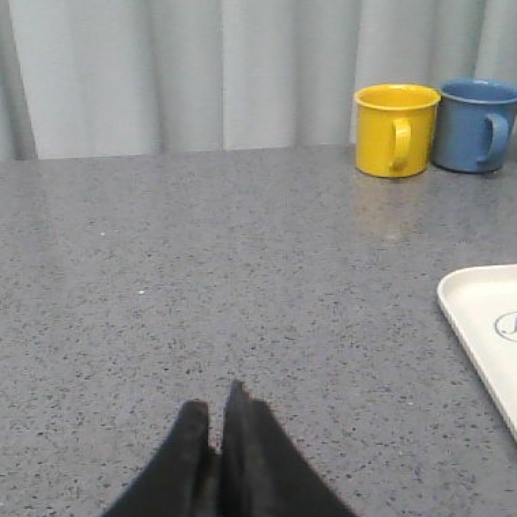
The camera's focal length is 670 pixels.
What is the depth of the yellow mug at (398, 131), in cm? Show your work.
Physical span ~ 6.8 cm
Edges: (357, 131), (433, 131)
Span in pixels = 433 - 357 = 76 px
Depth = focal length * physical span / span in pixels = 670 * 6.8 / 76 = 59.9 cm
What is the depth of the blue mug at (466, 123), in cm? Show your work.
Physical span ~ 6.5 cm
Edges: (438, 120), (510, 130)
Span in pixels = sqrt((510 - 438)**2 + (130 - 120)**2) = 73 px
Depth = focal length * physical span / span in pixels = 670 * 6.5 / 73 = 59.7 cm
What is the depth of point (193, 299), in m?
0.46
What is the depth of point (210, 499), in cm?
9.8
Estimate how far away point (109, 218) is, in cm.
57.7
